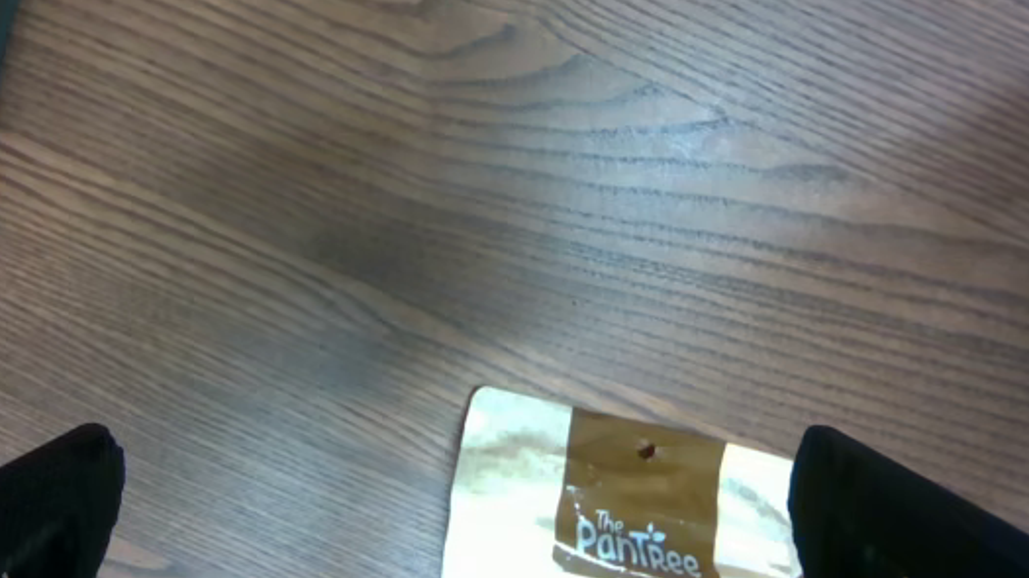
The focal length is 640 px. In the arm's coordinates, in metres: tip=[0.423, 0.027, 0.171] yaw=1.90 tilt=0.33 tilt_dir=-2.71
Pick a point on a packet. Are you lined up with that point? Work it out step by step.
Packet: pixel (604, 498)
Going straight down, the gripper lands at: (460, 264)
Offset right in the picture ≈ 0.066 m
Offset up in the picture ≈ -0.105 m
Picture right, in the arm's axes = (cos(yaw), sin(yaw)) = (cos(1.90), sin(1.90)) = (-0.323, 0.946)
Picture up, in the arm's axes = (-sin(yaw), cos(yaw)) = (-0.946, -0.323)
Move = offset right × picture right + offset up × picture up = 0.066 × (-0.323, 0.946) + (-0.105) × (-0.946, -0.323) = (0.078, 0.096) m
New position = tip + move = (0.423, 0.027) + (0.078, 0.096) = (0.501, 0.123) m
Length of the move = √(0.078² + 0.096²) = 0.124 m
Lined up (within 0.02 m)? 0.124 ≥ 0.02, so no
